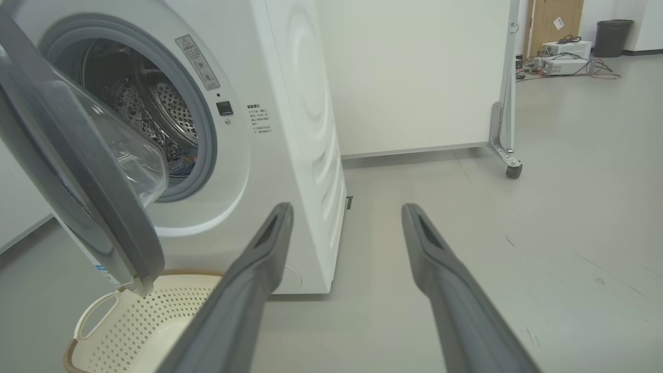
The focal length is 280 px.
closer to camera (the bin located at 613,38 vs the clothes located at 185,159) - the clothes
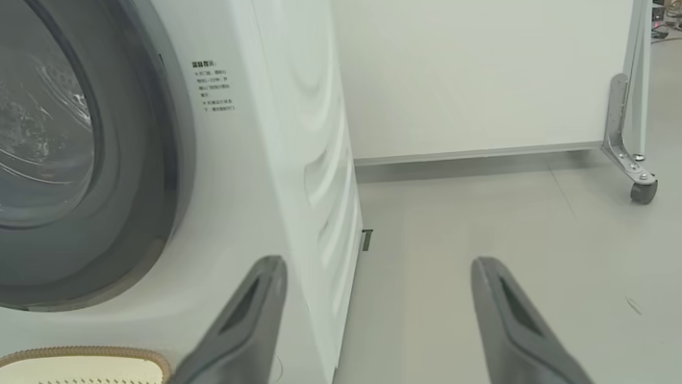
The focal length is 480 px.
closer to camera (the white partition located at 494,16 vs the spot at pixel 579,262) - the spot at pixel 579,262
